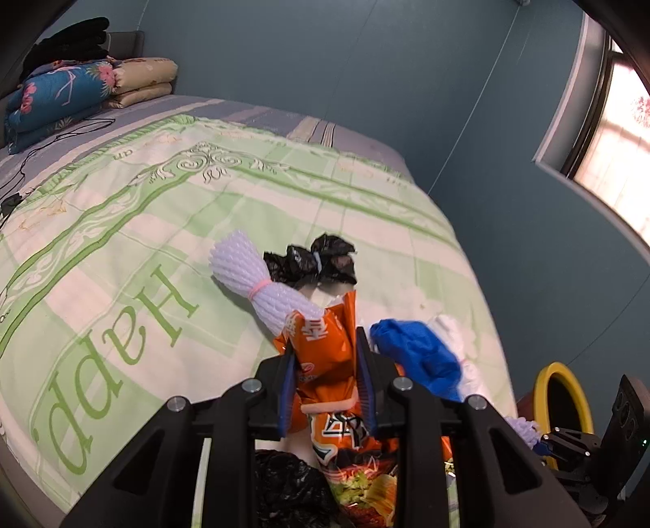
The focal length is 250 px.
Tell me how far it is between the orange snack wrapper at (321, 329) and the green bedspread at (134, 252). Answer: 27.4 cm
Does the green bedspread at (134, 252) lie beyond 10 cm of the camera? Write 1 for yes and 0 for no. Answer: 1
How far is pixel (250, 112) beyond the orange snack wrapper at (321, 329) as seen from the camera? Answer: 98.3 cm
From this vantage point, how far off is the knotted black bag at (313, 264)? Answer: 28.0 cm
